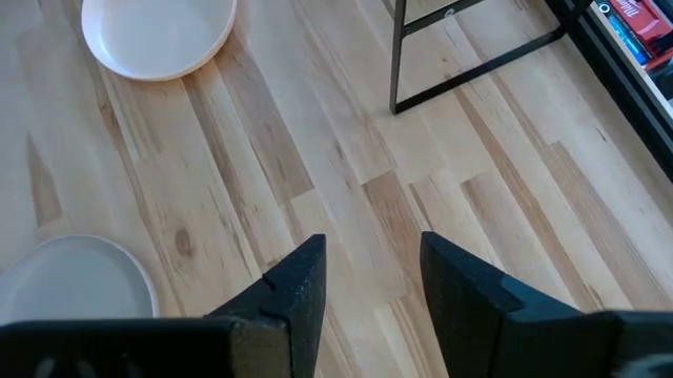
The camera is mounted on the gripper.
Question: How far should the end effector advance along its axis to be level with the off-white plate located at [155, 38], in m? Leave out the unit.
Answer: 0.350

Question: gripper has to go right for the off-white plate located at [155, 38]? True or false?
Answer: false

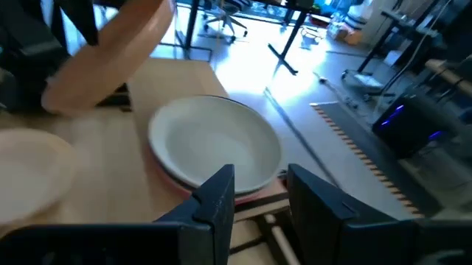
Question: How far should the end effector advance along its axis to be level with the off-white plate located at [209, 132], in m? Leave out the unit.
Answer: 0.257

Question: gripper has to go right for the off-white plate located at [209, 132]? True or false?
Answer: false

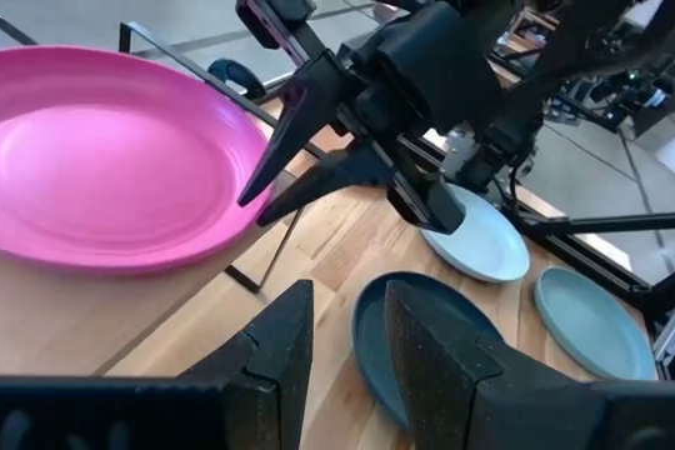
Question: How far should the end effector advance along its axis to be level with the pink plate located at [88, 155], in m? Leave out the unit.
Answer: 0.156

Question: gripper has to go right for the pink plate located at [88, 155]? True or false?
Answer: false

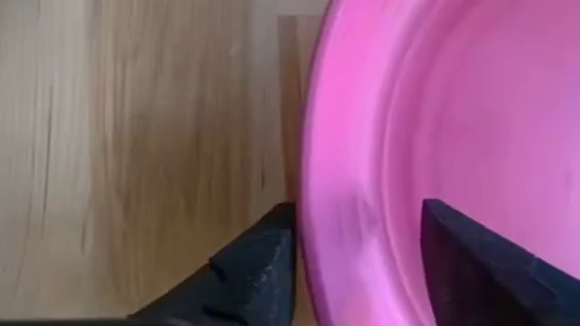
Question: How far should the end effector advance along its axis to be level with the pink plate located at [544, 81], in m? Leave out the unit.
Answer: 0.031

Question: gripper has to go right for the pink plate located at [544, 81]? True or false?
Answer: true

